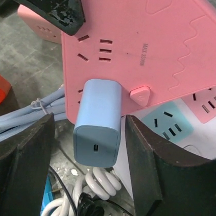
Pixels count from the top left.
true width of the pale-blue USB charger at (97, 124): 1.0 inches.
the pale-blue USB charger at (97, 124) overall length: 2.2 inches.
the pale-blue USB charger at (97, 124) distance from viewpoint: 4.7 inches.
